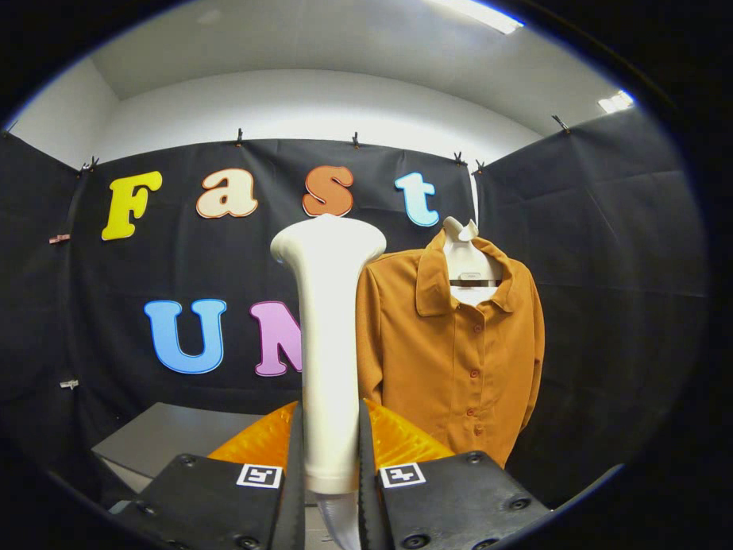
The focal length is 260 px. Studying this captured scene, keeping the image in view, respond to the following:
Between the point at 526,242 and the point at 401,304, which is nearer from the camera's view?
the point at 401,304

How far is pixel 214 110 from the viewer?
0.846 m

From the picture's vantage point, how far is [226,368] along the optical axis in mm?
766

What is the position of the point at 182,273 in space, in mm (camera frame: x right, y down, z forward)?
(-631, -17, 736)

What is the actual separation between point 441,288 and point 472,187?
116.9 cm

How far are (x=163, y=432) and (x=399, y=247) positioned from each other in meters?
1.045

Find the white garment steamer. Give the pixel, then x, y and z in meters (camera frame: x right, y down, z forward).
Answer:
(329,327), at (-0.019, 0.032, 0.134)

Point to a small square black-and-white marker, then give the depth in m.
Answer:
(260, 474), 0.051 m

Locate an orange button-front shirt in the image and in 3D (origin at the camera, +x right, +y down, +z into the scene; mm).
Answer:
(455,358), at (163, 167, 424)

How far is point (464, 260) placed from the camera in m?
0.471

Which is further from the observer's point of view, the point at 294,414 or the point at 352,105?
the point at 352,105

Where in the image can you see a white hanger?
(466, 259)

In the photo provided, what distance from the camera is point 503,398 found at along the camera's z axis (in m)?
0.435

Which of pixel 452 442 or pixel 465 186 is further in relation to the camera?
pixel 465 186

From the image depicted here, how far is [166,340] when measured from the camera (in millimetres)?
685

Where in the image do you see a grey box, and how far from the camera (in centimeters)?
[168,446], 27.2 centimeters

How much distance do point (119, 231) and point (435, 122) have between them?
170.8 centimetres

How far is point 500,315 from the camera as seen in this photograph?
0.457 meters

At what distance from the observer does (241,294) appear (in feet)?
2.675

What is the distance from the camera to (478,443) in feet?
1.288

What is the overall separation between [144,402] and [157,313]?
44.3cm

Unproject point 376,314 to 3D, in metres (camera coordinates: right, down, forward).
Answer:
(0.017, 0.071, 0.410)
